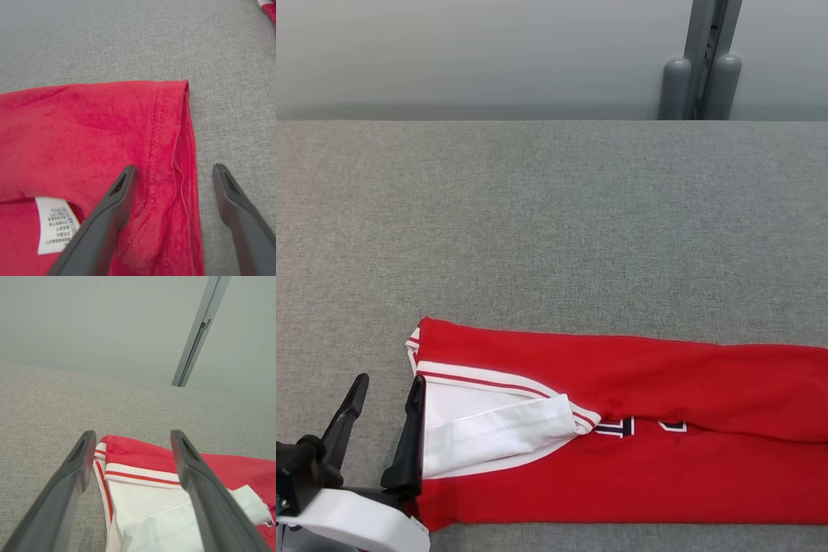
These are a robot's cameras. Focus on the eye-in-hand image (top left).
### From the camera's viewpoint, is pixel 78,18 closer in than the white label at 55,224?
No

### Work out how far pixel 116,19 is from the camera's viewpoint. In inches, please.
Its depth is about 9.3 inches.

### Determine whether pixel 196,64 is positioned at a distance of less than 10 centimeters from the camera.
No

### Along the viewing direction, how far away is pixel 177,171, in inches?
3.8 inches or so.

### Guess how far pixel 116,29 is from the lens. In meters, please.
0.217 meters, roughly.

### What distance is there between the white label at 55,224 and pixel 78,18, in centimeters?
I'd say 26.8 centimeters.

